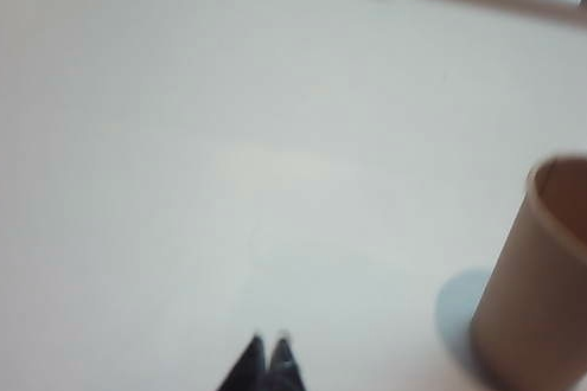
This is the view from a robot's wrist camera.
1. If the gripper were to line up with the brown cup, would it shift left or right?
right
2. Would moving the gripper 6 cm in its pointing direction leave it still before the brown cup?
Yes.
